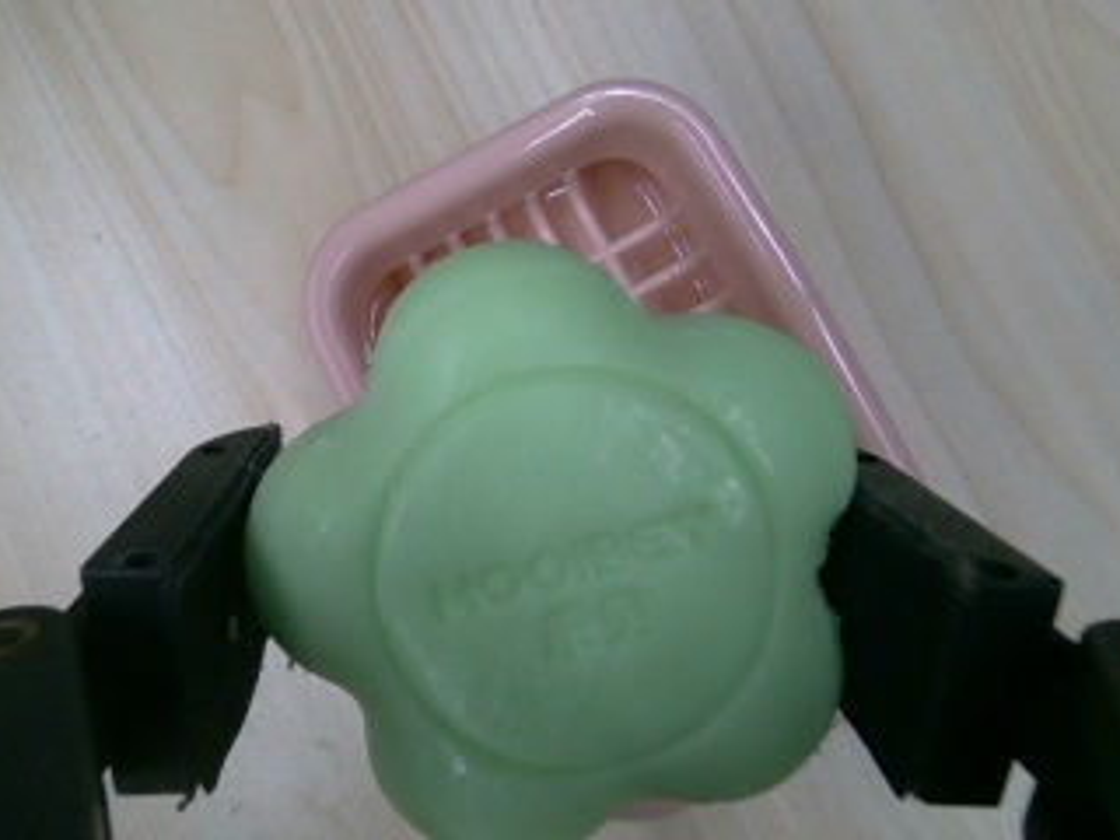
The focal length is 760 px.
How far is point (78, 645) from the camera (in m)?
0.06
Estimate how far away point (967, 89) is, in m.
0.16
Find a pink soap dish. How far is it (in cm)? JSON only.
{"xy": [607, 180], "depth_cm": 14.6}
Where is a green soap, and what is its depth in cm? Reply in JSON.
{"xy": [537, 533], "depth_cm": 6.2}
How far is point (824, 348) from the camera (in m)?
0.13
